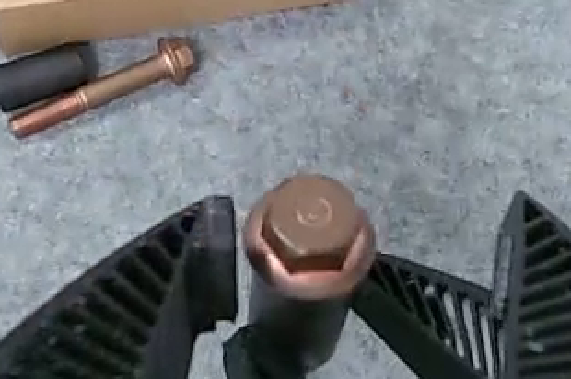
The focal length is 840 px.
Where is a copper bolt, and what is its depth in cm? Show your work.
Location: (175, 59)
Endpoints: (17, 114), (194, 53)
Span in the image = √((194 - 17)² + (114 - 53)²) = 187 px
Real span ≈ 7.5 cm
Distance = focal length · real span / span in the image = 840 · 7.5 / 187 = 33.7 cm
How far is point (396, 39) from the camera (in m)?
0.38
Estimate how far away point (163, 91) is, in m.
0.36
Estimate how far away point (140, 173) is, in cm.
34.0
